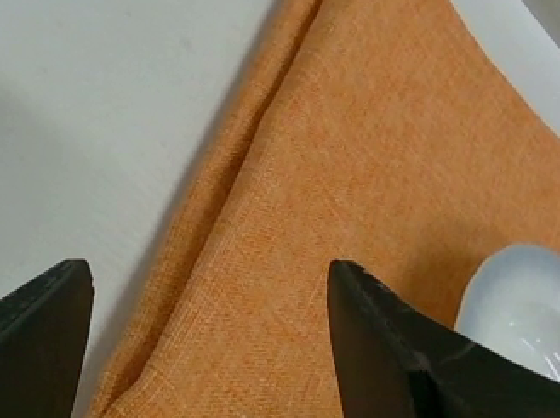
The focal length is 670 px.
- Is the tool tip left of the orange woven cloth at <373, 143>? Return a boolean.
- true
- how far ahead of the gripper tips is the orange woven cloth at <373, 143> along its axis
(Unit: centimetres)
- approx. 16.5 cm
